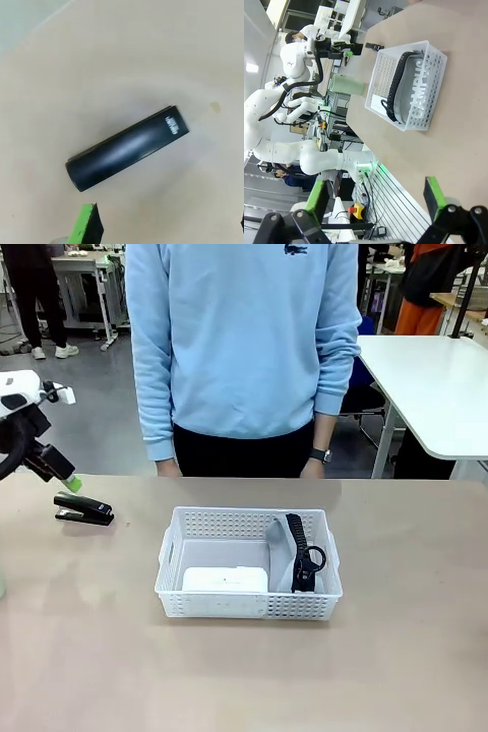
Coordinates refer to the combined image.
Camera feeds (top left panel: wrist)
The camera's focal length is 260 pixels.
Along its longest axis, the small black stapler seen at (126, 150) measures 10.9 centimeters.
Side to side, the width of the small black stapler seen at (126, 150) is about 2.9 centimeters.
